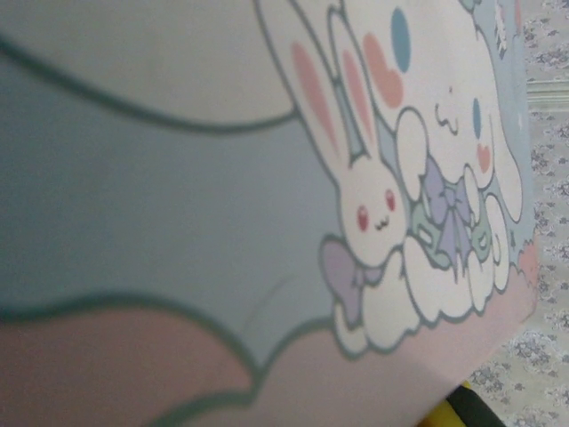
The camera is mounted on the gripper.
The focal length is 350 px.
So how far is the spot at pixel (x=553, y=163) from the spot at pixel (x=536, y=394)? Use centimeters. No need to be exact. 41
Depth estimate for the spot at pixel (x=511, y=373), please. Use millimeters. 568
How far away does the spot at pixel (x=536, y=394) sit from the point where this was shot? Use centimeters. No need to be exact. 55
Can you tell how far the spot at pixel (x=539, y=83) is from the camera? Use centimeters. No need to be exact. 66
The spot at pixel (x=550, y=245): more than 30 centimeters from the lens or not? yes
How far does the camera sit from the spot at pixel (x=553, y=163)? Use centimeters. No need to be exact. 64
